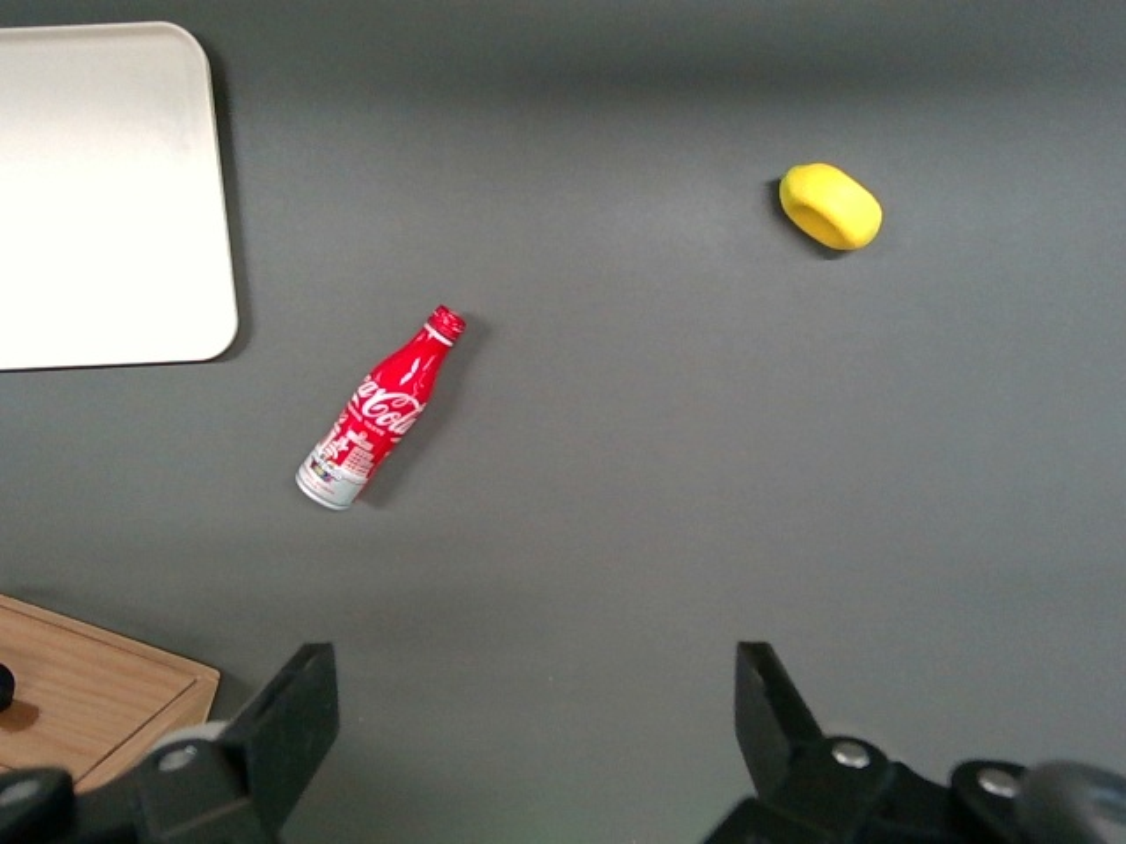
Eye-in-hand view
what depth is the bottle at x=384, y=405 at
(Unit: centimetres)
53.2 centimetres.
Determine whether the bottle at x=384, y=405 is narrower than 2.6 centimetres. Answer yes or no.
No.
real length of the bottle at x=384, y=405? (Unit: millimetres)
191 millimetres.
